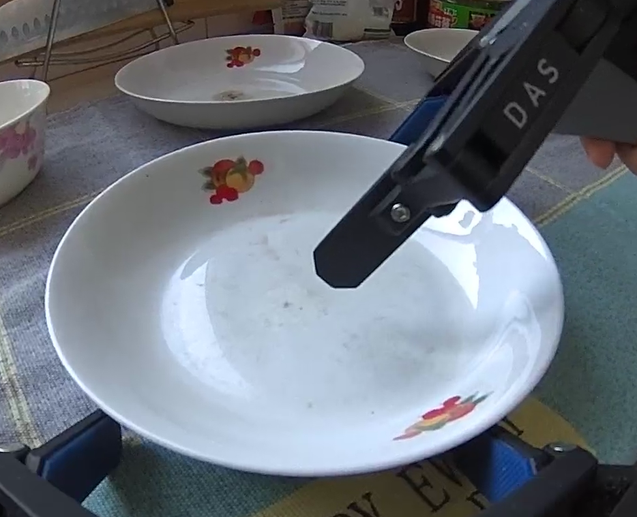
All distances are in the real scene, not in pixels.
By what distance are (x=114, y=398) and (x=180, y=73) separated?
1.106ft

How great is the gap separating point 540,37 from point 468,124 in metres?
0.03

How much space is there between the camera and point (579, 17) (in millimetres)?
113

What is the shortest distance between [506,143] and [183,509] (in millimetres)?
130

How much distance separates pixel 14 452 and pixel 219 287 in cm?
11.6

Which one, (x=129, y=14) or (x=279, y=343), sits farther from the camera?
(x=129, y=14)

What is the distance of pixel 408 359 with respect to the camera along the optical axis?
17.2cm

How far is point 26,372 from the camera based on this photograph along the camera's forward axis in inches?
6.42

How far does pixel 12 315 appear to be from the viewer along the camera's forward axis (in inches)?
7.29

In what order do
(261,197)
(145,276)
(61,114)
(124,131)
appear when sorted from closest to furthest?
(145,276), (261,197), (124,131), (61,114)

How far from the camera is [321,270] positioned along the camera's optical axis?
0.17 meters

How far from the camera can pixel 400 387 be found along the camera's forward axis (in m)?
0.16

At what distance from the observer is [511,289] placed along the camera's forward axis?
0.18 m

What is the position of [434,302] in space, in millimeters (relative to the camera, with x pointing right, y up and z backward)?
(45, -17, -195)

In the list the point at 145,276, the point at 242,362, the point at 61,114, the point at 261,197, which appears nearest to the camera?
the point at 242,362

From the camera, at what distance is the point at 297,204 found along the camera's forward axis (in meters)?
0.24

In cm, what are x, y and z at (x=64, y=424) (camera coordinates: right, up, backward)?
(-8.4, -5.4, -14.7)

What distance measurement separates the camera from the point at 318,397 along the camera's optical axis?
6.20 inches

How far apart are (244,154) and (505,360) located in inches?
6.17

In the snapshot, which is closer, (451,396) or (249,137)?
(451,396)

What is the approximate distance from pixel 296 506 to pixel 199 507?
0.091ft

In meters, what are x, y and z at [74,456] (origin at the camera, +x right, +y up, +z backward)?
(-0.057, -0.046, -0.103)
